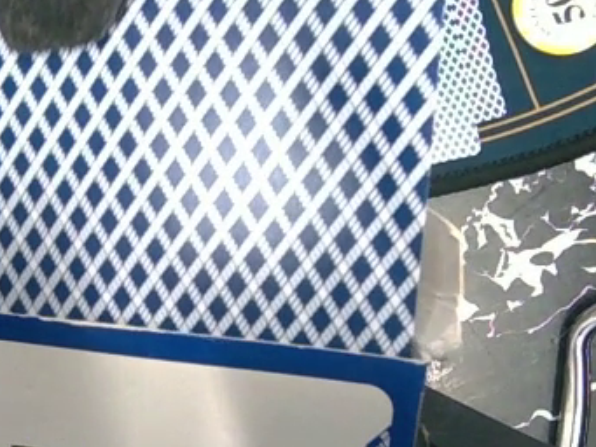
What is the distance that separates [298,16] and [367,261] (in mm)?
27

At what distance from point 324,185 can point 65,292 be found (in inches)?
1.25

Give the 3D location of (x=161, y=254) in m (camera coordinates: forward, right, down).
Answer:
(0.084, -0.015, 0.003)

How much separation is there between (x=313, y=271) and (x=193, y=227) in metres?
0.014

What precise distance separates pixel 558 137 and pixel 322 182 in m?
0.276

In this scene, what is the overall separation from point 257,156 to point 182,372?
0.085 feet

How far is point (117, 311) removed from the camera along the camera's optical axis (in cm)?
8.5

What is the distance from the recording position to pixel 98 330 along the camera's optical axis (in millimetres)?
85

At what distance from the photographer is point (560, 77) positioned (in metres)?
0.336

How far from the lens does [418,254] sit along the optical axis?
0.083 metres

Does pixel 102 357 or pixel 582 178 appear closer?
pixel 102 357

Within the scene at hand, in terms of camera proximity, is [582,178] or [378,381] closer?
[378,381]

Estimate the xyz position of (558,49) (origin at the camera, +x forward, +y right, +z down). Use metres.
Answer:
(0.335, 0.103, -0.071)

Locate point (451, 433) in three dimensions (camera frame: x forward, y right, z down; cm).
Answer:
(9.2, 1.7, 2.4)

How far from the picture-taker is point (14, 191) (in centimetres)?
8.4

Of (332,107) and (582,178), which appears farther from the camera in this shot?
(582,178)

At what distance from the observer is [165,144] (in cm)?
8.2

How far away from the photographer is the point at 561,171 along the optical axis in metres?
0.343

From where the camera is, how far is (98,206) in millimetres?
83

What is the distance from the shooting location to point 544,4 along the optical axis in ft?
1.096

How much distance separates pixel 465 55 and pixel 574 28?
0.043 m
